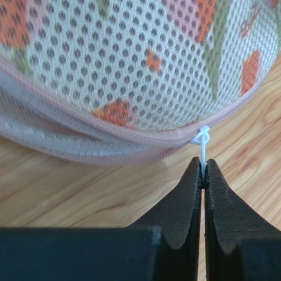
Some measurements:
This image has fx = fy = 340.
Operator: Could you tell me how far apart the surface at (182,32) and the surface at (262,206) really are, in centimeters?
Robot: They're about 11.6 centimeters apart.
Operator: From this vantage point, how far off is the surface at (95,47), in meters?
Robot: Around 0.137 meters.
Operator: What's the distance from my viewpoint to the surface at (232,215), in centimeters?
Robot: The camera is 8.6 centimeters from the surface at (232,215).
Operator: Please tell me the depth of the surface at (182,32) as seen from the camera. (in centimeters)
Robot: About 14.8 centimeters from the camera.
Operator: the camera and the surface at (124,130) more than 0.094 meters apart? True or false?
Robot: True.
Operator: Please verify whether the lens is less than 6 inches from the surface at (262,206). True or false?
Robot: False.
